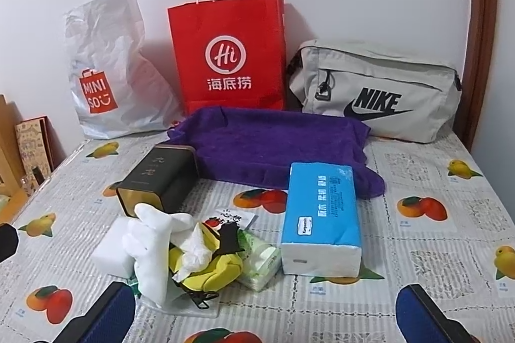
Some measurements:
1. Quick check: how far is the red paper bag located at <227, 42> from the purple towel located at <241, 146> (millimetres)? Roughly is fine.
They're about 219 millimetres apart.
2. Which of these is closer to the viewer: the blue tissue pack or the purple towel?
the blue tissue pack
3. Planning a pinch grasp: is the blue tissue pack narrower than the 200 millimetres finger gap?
yes
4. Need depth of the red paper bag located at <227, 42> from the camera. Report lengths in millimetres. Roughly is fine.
Around 565 millimetres.
